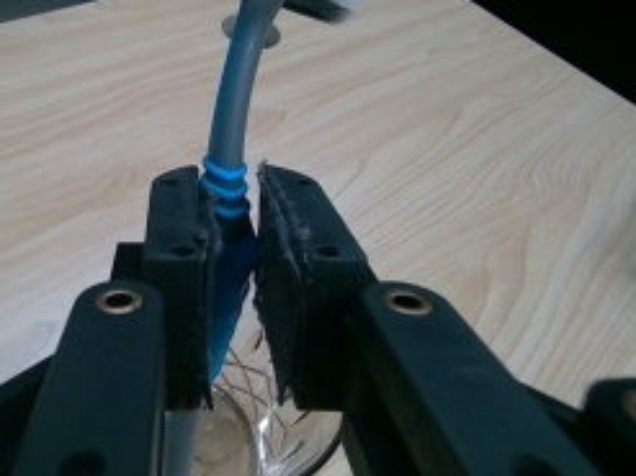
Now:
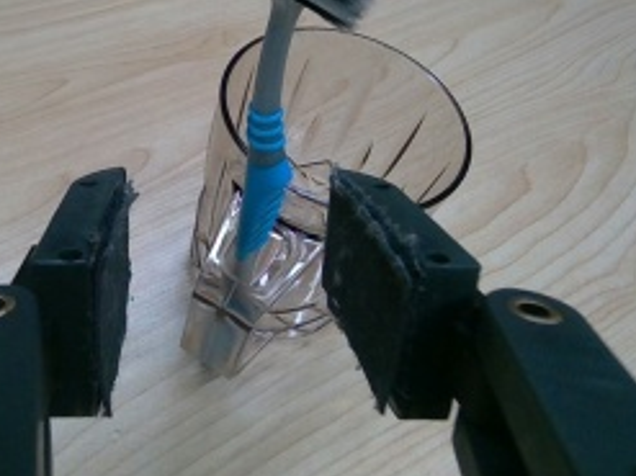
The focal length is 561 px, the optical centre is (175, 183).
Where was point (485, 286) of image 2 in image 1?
hidden
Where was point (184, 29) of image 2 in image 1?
[91, 172]
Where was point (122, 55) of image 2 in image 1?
[25, 208]
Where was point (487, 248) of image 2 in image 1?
hidden
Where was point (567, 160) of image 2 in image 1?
[471, 291]
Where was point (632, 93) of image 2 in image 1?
[528, 208]
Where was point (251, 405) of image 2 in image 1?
out of view
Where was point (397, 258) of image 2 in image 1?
on the gripper
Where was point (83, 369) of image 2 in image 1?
on the gripper
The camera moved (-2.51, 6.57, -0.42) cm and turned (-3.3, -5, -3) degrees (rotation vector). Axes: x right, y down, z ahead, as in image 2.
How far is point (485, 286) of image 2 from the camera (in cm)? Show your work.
In image 1: hidden, so can't triangulate
Depth by eye ≈ 25.5 cm
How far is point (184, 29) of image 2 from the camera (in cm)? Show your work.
In image 1: (91, 172)
Lens distortion: small
Corrected for the turn = (91, 172) rotated by (3.3, 5, 3) degrees = (142, 137)
Disparity in y = 137 - 29 = 108 px
Pixels from centre = 137 - 183 = -46 px
Depth = (focal length * move down - pixels from centre * move ahead) / disparity = (561 * 6.57 - (-46) * (-0.42)) / 108 = (3685.77 - 19.32) / 108 = 3666.45 / 108 = 33.9 cm
